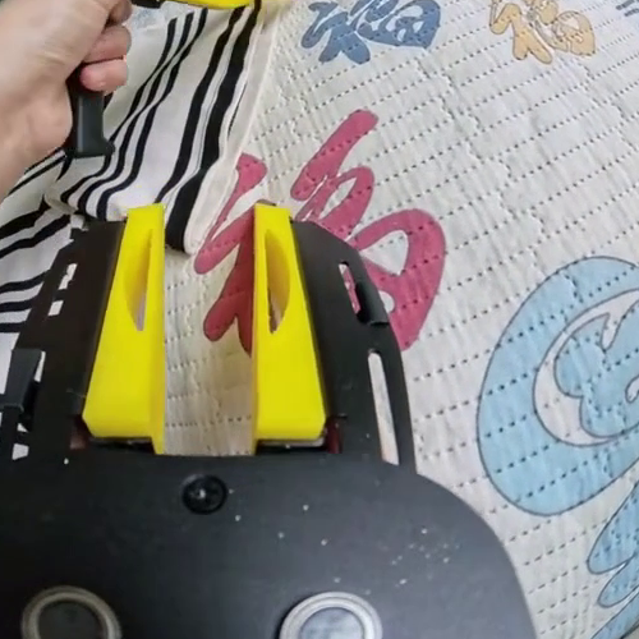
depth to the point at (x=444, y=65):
19.6 cm.
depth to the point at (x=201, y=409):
19.7 cm.
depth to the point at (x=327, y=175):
20.7 cm.
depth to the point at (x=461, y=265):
17.9 cm.
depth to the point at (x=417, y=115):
19.7 cm.
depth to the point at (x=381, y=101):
20.4 cm.
